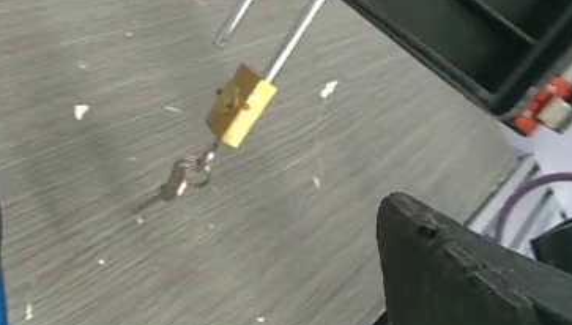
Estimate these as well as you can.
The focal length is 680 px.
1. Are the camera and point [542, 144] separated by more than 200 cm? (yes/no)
No
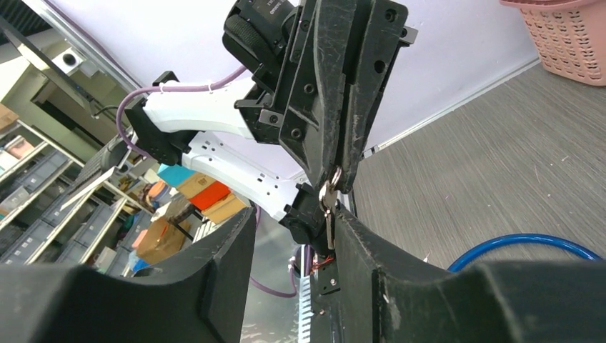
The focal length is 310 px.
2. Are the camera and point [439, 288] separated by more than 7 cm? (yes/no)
No
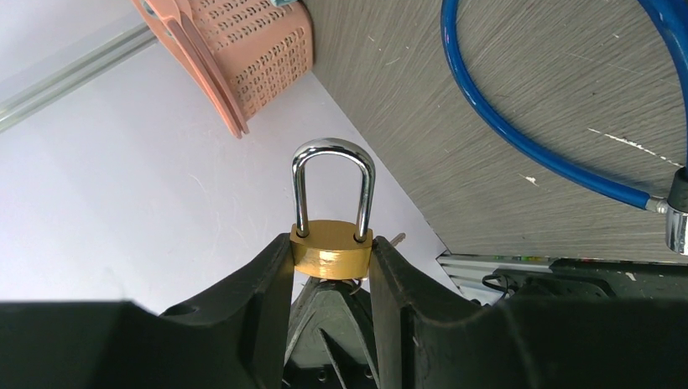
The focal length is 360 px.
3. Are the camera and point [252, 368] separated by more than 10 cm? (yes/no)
No
